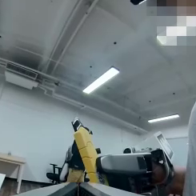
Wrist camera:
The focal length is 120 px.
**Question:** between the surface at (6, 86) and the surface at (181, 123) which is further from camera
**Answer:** The surface at (181, 123)

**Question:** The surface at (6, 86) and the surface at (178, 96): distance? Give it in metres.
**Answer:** About 5.84 m

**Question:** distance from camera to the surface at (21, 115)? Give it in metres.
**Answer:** About 3.15 m

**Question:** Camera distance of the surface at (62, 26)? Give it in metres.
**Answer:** About 2.33 m

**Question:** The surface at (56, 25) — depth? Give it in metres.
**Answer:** About 2.29 m

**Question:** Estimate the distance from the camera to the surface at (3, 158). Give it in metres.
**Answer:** About 1.81 m

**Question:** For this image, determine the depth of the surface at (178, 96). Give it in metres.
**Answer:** About 4.25 m

